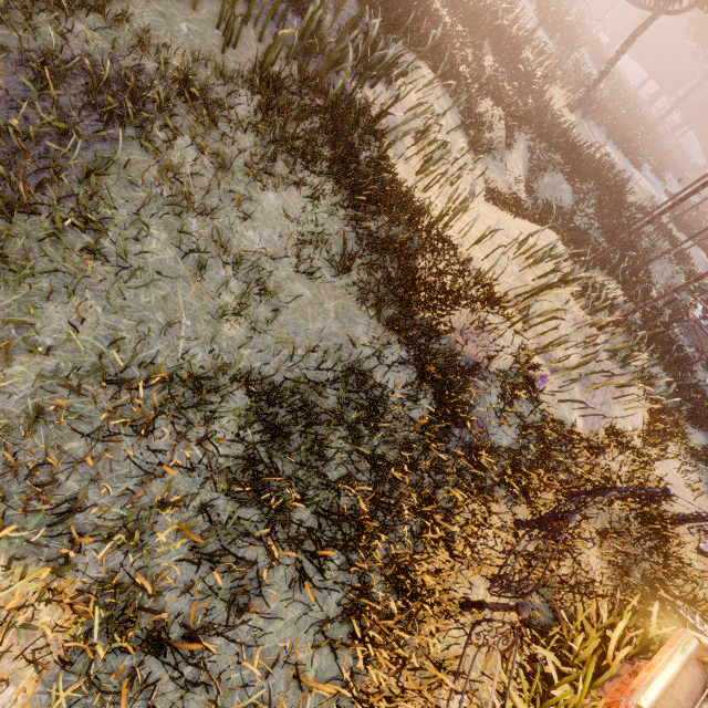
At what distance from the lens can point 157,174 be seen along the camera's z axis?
4.26 metres

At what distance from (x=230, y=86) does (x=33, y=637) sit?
7317 mm

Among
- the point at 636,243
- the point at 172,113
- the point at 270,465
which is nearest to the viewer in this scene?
the point at 270,465

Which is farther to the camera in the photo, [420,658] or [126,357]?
[420,658]

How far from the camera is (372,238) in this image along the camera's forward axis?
759 centimetres

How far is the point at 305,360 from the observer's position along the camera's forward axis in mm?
4688

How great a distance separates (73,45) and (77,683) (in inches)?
251

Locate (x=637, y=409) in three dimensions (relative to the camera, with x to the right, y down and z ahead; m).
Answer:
(9.29, 1.83, 11.59)

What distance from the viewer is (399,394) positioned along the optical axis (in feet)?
19.6

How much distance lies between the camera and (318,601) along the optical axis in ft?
13.1

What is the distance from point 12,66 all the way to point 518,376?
923cm

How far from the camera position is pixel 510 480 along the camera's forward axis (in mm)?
7402

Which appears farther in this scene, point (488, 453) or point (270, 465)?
point (488, 453)

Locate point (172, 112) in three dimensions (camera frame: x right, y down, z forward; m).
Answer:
(-2.52, -3.35, 4.90)

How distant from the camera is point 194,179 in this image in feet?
15.7

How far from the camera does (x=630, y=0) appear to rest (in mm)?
27266

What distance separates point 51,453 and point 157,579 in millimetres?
1284

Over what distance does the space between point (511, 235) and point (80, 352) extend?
451 inches

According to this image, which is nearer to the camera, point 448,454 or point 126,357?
point 126,357

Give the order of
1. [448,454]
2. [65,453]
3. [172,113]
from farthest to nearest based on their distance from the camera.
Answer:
[448,454]
[172,113]
[65,453]

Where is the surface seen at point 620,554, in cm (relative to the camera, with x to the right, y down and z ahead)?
(604, 456, 803)

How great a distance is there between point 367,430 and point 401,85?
1099cm

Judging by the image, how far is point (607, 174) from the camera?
1997 centimetres
